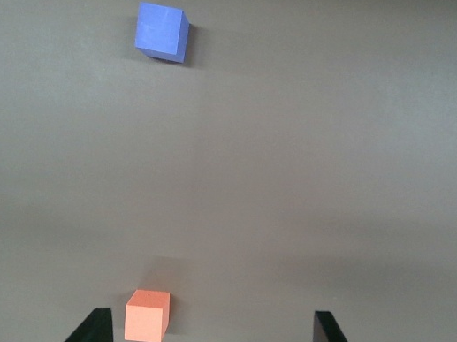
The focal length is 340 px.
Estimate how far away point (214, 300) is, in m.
0.61
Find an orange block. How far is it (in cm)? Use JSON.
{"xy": [147, 310], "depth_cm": 55.3}
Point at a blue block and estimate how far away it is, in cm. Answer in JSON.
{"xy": [163, 26], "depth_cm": 47.0}
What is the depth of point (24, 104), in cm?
54.7
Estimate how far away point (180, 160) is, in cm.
56.4
